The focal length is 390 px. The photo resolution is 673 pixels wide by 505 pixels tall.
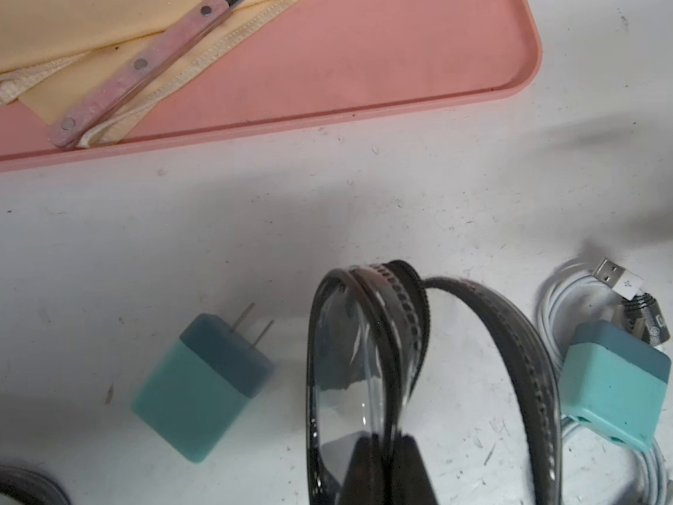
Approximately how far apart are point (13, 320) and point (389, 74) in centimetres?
23.0

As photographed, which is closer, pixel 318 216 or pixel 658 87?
pixel 318 216

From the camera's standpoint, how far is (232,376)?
182 millimetres

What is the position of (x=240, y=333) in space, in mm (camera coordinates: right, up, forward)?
(-47, -38, 211)

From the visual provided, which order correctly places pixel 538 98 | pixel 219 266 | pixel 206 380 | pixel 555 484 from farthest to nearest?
1. pixel 538 98
2. pixel 219 266
3. pixel 206 380
4. pixel 555 484

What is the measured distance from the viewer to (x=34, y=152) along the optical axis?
221 mm

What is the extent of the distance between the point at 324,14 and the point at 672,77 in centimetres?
24.9

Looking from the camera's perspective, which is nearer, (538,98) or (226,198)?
(226,198)

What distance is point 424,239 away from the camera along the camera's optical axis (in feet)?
0.733

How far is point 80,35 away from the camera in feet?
0.737

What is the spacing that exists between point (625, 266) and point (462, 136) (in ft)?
0.409

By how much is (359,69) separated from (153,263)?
15.6cm

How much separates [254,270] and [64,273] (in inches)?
3.57

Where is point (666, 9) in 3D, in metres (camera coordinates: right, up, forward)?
(0.250, 0.172, 0.264)

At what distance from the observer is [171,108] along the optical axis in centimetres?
23.0

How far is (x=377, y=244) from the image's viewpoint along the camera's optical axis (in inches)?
8.74

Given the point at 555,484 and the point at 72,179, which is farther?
the point at 72,179

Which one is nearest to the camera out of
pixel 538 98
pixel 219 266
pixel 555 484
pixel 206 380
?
pixel 555 484

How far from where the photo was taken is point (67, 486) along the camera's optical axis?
19.7 cm

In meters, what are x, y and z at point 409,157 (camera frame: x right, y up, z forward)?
(0.045, 0.054, 0.233)

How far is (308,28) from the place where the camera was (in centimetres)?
24.3

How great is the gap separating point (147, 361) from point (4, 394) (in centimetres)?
6.0

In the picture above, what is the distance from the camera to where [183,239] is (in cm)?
21.9
